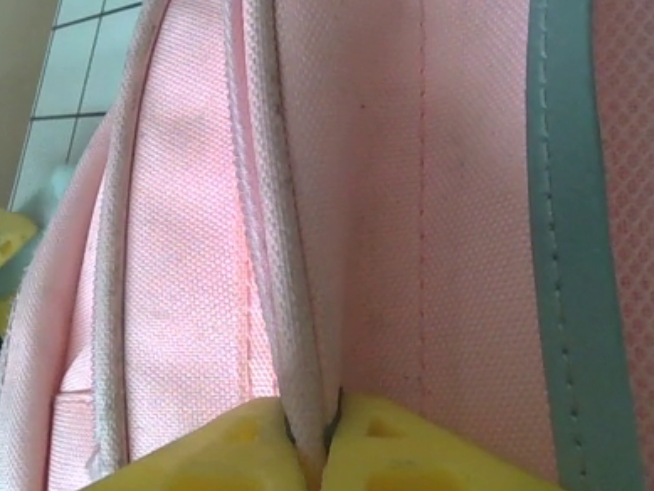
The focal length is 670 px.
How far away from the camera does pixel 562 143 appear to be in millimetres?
89

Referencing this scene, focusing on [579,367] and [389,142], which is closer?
[579,367]

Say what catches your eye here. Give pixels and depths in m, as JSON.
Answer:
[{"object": "bag", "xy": [417, 84], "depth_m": 0.107}, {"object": "grey strip", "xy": [569, 118], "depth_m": 0.090}]

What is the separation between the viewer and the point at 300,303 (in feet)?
0.278

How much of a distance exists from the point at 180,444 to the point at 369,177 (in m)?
0.049

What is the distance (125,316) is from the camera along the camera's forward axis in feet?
0.390

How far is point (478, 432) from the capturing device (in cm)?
9.6

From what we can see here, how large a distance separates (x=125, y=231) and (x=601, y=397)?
0.272 feet

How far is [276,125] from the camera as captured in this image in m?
0.089

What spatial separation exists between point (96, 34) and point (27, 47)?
15.7 cm

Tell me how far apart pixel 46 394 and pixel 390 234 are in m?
0.082

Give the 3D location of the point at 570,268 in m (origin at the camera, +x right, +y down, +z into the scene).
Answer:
(0.031, 0.003, 0.087)

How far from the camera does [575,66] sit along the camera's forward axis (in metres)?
0.090

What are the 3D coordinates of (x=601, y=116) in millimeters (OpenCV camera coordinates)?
(38, -18, 92)

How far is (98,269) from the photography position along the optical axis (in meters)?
0.120

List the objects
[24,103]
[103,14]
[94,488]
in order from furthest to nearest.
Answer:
1. [24,103]
2. [103,14]
3. [94,488]

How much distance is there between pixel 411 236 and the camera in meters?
0.104

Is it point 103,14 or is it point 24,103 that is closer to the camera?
point 103,14
